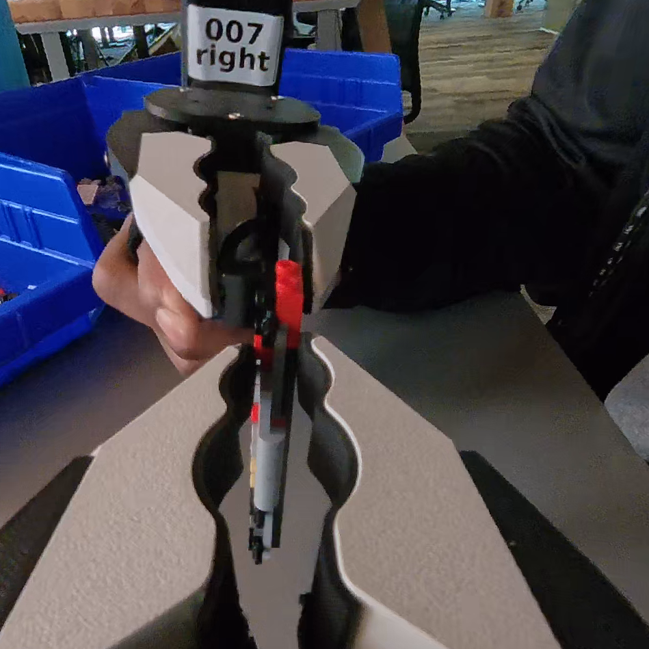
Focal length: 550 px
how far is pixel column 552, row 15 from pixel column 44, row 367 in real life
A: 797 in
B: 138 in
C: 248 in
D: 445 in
C
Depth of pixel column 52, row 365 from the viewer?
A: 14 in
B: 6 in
A
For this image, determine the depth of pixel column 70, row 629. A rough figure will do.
2 in
